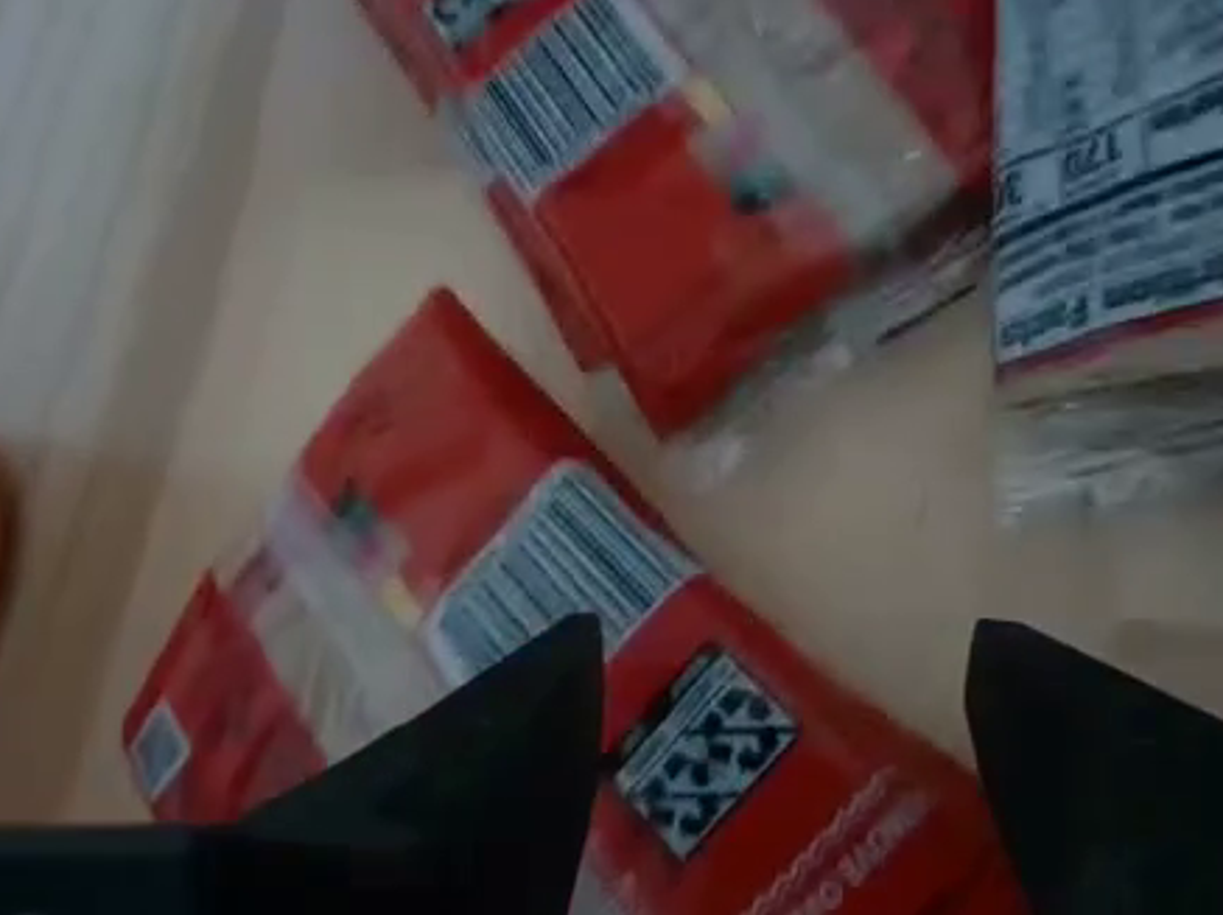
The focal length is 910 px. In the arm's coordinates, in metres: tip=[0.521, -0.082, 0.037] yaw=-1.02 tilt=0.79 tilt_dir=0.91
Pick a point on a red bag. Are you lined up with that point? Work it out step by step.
Red bag: pixel (729, 647)
Spot straight below the gripper: (817, 675)
Error right in the image ≈ -0.011 m
Error up in the image ≈ 0.005 m
Image right, in the arm's axes = (cos(yaw), sin(yaw)) = (cos(-1.02), sin(-1.02)) = (0.523, -0.852)
Image up, in the arm's axes = (-sin(yaw), cos(yaw)) = (0.852, 0.523)
Move = error right · image right + error up · image up = -0.011 · (0.523, -0.852) + 0.005 · (0.852, 0.523) = (-0.001, 0.012) m
Goal = tip + move = (0.521, -0.082) + (-0.001, 0.012) = (0.520, -0.070) m
Length of the move = √((-0.001)² + 0.012²) = 0.012 m
Lined up (within 0.02 m)? 0.012 < 0.02, so yes
